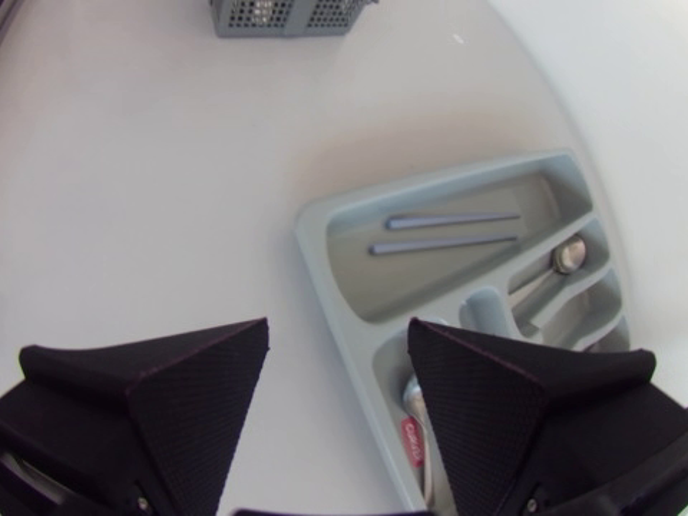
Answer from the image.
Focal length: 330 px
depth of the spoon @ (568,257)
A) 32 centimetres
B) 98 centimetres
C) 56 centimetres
A) 32 centimetres
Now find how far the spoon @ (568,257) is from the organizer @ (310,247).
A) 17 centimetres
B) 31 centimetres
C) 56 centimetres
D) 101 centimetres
B) 31 centimetres
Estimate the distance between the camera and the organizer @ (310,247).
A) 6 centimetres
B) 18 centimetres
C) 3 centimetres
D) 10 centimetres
B) 18 centimetres
